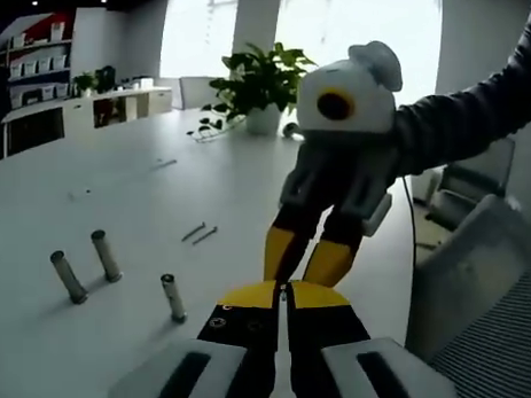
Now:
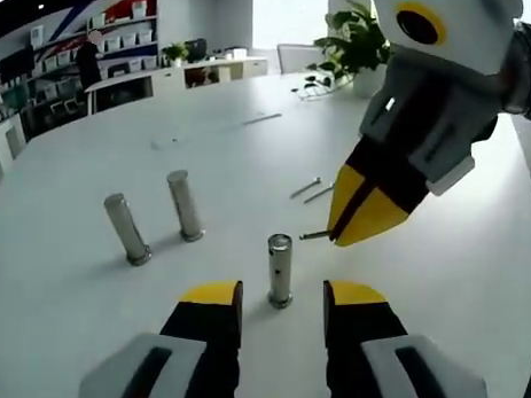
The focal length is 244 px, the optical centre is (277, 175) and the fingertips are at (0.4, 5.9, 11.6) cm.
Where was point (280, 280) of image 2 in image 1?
[175, 303]
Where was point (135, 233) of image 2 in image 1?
[74, 278]
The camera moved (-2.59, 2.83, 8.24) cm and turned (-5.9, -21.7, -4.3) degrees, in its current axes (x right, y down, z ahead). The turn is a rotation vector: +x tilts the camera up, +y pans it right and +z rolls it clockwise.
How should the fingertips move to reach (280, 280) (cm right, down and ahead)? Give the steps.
Match in image 1: (175, 303)
Lens distortion: too large to triangulate
Estimated depth ≈ 14.1 cm
Right of the camera ≈ 0.2 cm
Down from the camera ≈ 6.5 cm
Offset = (right, down, depth) - fingertips = (0.2, 6.5, 14.1) - (0.4, 5.9, 11.6) = (-0.2, 0.6, 2.5) cm
If I closed now, would that point be between the fingertips? no
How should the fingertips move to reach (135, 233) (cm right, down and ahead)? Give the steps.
Match in image 1: (74, 278)
Lens distortion: too large to triangulate
Estimated depth ≈ 17.5 cm
Right of the camera ≈ -11.9 cm
Down from the camera ≈ 4.9 cm
Offset = (right, down, depth) - fingertips = (-11.9, 4.9, 17.5) - (0.4, 5.9, 11.6) = (-12.3, -1.0, 5.9) cm
If I closed now, would that point be between the fingertips? no
